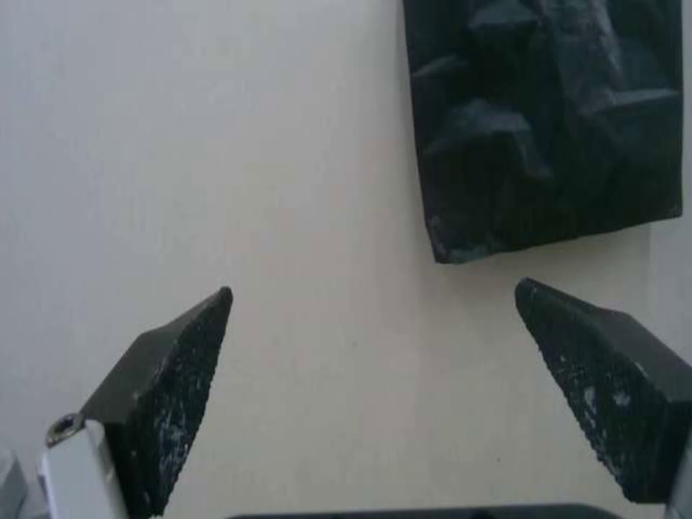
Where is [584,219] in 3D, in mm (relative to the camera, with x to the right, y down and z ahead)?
(271, -36, 395)

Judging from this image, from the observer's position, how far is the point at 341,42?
384mm

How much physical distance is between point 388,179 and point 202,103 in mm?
220

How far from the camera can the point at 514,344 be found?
0.469 meters

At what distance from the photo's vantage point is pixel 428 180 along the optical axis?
39.0cm

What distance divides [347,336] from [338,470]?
0.159 meters

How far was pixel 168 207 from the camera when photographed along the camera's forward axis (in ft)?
1.377

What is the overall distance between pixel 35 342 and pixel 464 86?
588 millimetres

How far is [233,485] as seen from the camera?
508 mm

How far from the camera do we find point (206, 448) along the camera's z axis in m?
0.497

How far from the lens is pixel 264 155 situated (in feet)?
1.333

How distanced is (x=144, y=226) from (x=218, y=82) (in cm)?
16.0

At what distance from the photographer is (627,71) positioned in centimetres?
35.8

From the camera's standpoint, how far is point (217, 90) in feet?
1.289

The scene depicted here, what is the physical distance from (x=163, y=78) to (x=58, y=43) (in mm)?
121

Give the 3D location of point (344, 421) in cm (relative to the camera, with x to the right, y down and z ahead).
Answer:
(0.0, 16.5, 48.5)

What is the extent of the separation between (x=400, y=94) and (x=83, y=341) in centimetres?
46.8

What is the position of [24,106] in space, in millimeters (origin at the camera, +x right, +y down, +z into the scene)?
(-374, -136, 408)

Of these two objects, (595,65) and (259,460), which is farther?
(259,460)
